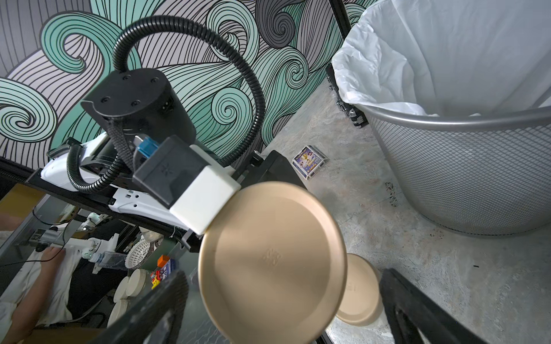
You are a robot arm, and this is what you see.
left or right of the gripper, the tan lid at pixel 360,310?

right

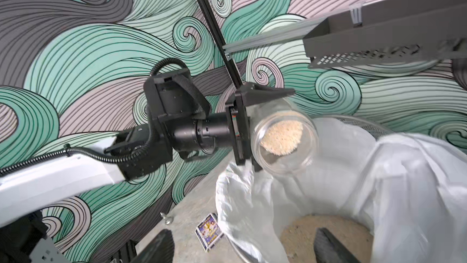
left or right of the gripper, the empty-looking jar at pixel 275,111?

right

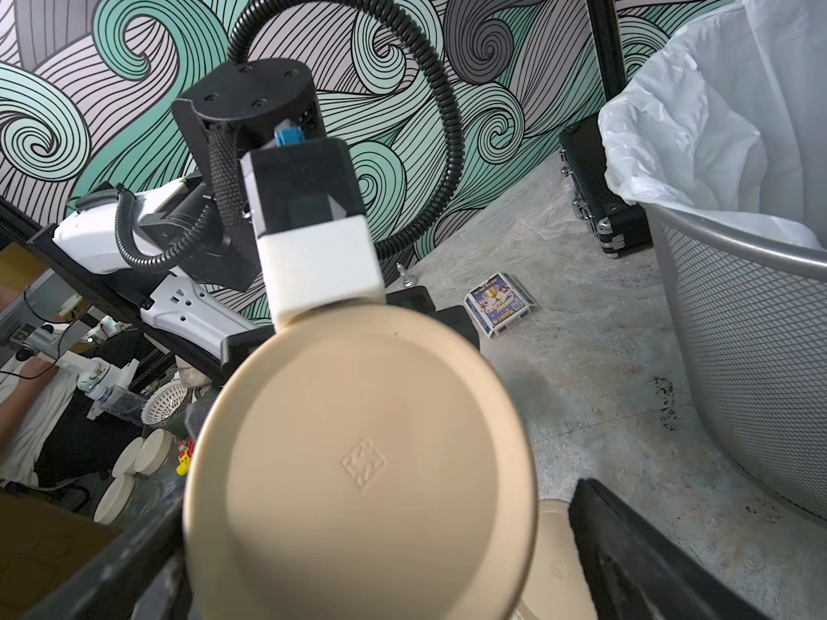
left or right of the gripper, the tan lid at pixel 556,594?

right

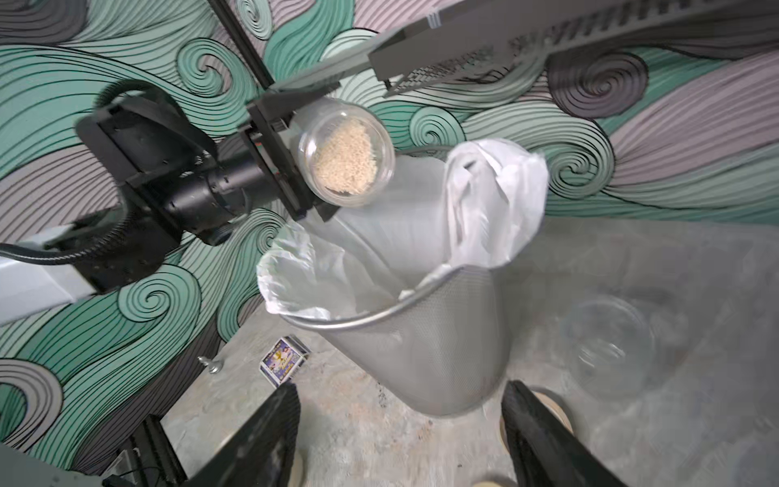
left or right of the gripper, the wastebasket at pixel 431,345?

right

